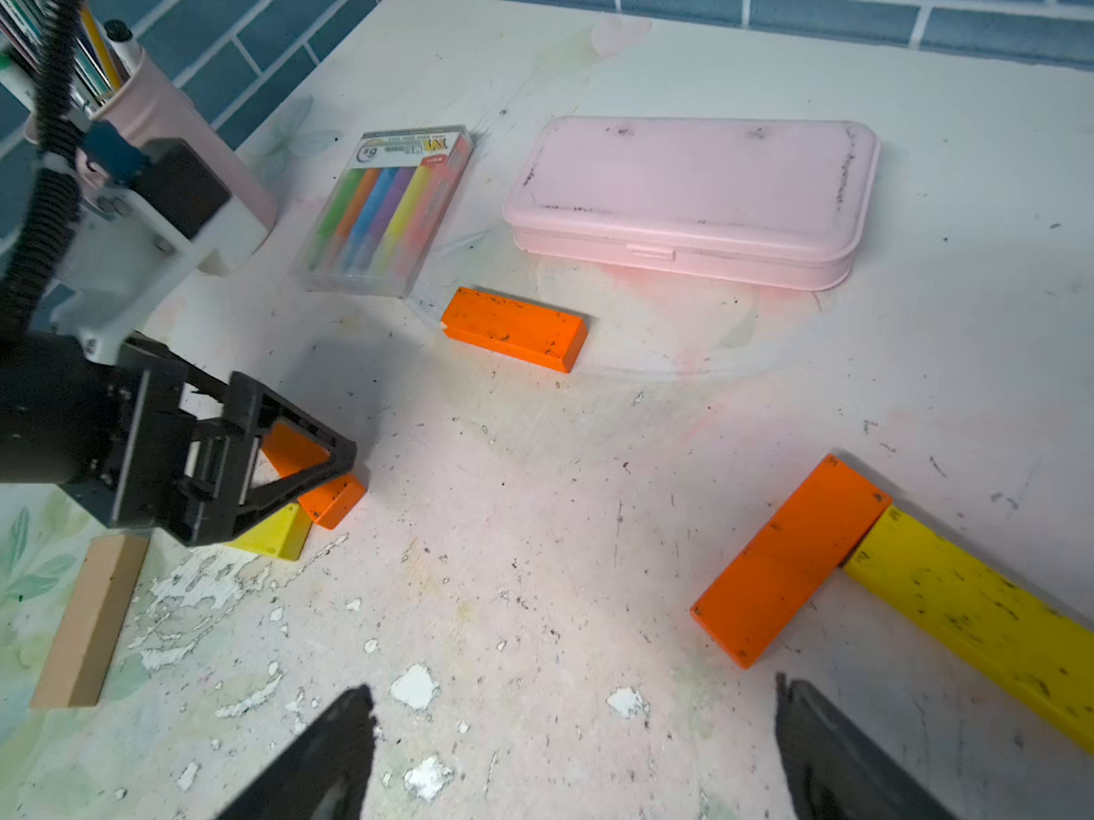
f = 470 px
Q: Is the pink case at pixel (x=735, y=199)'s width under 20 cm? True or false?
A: True.
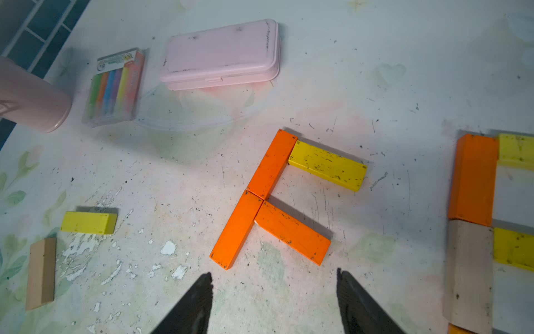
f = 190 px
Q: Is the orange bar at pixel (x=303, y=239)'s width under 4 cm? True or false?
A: True.
